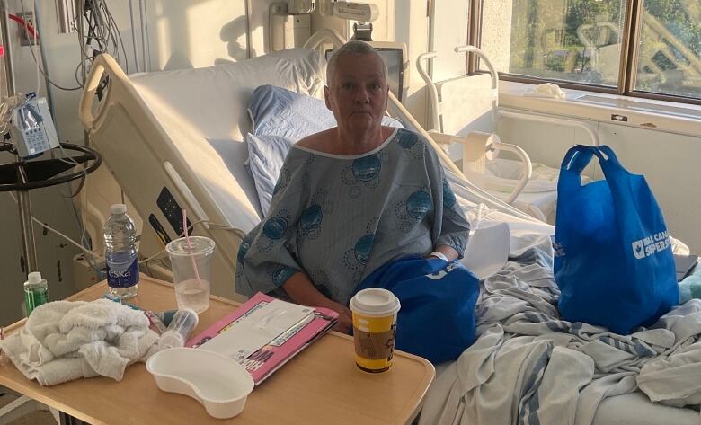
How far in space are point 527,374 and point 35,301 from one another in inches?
38.8

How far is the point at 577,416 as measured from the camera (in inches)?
56.9

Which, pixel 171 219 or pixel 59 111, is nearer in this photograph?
pixel 171 219

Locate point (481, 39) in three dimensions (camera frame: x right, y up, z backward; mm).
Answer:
(723, 959, -4133)

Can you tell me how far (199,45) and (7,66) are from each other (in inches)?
35.0

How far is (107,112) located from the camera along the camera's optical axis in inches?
85.0

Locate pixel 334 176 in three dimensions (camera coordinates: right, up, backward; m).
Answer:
(-0.04, 0.09, -1.82)

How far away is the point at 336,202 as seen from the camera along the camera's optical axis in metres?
1.81

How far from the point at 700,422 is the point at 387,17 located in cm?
249

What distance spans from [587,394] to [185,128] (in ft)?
4.73

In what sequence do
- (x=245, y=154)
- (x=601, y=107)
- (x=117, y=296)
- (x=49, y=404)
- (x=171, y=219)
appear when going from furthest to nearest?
(x=601, y=107), (x=245, y=154), (x=171, y=219), (x=117, y=296), (x=49, y=404)

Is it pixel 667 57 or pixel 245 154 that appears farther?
pixel 667 57

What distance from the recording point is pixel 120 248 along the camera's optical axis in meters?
1.52

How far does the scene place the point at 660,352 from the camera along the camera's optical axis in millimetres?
1599

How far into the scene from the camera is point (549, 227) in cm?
258

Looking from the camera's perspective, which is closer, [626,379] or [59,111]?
[626,379]

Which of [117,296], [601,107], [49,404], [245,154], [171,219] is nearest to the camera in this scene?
[49,404]

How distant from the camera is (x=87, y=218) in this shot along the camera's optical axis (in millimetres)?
2604

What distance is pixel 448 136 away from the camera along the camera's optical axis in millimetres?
3230

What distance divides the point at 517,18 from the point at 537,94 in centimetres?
52

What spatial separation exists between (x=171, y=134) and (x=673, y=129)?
2359 mm

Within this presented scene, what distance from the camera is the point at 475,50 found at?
3520 millimetres

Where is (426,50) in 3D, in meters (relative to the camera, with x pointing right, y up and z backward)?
(0.38, 0.81, -3.75)
